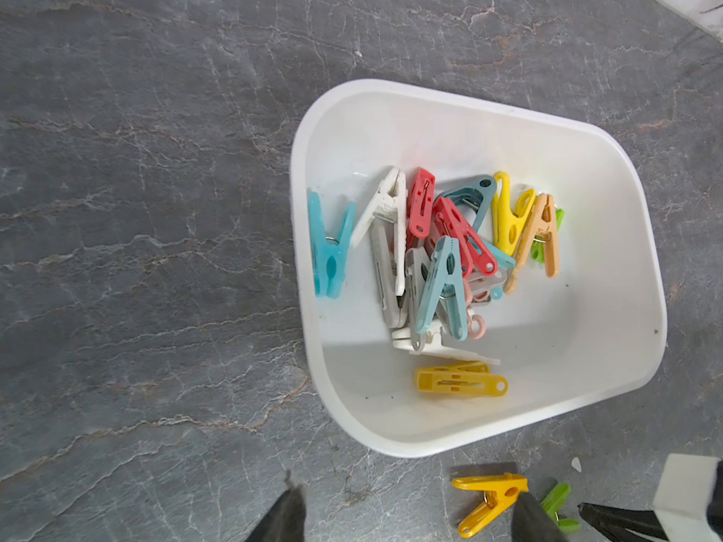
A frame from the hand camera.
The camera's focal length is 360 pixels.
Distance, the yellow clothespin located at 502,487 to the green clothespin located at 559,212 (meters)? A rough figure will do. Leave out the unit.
0.20
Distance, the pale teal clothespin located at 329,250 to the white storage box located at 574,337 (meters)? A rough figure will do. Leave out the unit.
0.20
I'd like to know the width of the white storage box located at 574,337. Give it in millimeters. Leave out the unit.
162
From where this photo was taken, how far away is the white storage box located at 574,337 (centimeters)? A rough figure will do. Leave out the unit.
29
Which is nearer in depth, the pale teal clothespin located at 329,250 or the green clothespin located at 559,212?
pale teal clothespin
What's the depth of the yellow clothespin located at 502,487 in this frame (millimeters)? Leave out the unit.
232
